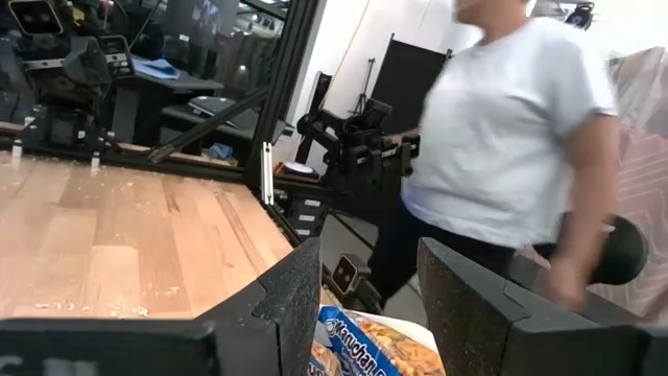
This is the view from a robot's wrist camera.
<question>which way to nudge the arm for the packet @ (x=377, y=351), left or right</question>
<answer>I'm going with right.</answer>
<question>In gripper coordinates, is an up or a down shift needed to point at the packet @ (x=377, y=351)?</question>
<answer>You'd move down.</answer>
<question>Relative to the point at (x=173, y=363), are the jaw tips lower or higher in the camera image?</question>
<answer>In the camera image, the jaw tips appear higher than the point at (x=173, y=363).</answer>
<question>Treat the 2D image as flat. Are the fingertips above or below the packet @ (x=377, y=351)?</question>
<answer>The fingertips appear above the packet @ (x=377, y=351) in the 2D image.</answer>
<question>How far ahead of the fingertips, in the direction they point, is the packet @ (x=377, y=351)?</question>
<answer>Looks like 7.1 centimeters.</answer>
